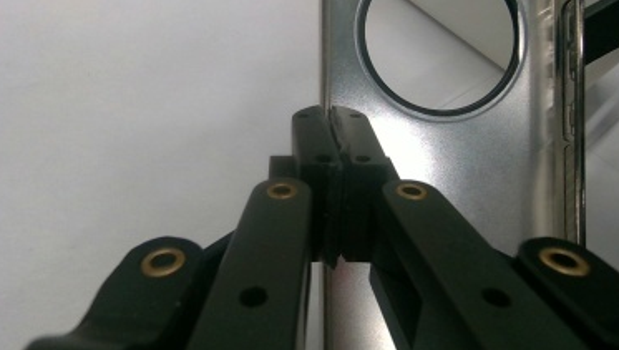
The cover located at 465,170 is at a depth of 0.110 meters.
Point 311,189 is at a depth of 0.082 meters.
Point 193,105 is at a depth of 0.244 meters.
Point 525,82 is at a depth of 0.106 meters.
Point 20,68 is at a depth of 0.238 meters.
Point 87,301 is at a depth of 0.170 meters.
